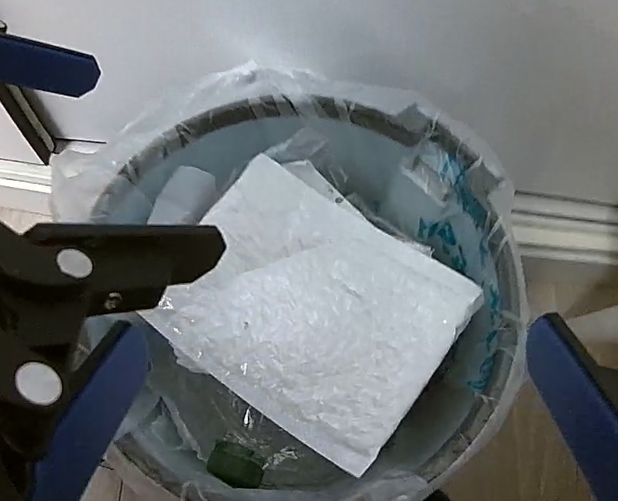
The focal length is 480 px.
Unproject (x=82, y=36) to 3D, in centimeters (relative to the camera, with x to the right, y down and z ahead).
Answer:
(-19.8, -17.6, 34.5)

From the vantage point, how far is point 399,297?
0.238m

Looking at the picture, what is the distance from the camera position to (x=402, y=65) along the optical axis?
1.119 ft

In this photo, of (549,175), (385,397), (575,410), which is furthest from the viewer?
(549,175)

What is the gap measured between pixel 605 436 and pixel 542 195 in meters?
0.474

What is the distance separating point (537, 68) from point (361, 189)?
166 mm

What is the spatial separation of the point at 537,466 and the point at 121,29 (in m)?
0.660

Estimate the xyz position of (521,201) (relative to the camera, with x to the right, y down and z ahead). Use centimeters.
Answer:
(24.3, -5.3, 50.6)

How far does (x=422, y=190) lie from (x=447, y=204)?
1.9 cm

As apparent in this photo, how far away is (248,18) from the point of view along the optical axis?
1.051 ft

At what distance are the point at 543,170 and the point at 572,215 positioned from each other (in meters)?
0.104

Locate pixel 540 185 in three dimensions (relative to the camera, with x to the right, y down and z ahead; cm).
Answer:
(25.0, -6.6, 46.9)

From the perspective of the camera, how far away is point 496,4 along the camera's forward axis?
265 millimetres

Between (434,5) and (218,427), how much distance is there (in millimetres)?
311

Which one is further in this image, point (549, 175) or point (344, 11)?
point (549, 175)

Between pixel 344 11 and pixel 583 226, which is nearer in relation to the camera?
pixel 344 11

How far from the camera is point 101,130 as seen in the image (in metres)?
0.483

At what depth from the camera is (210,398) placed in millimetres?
297

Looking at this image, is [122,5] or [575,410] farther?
[122,5]

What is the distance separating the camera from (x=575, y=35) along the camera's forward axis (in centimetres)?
27.0

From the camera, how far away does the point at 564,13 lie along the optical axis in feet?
0.840

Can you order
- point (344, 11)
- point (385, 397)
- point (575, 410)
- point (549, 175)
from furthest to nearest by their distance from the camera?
point (549, 175)
point (344, 11)
point (385, 397)
point (575, 410)

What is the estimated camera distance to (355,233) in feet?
0.815
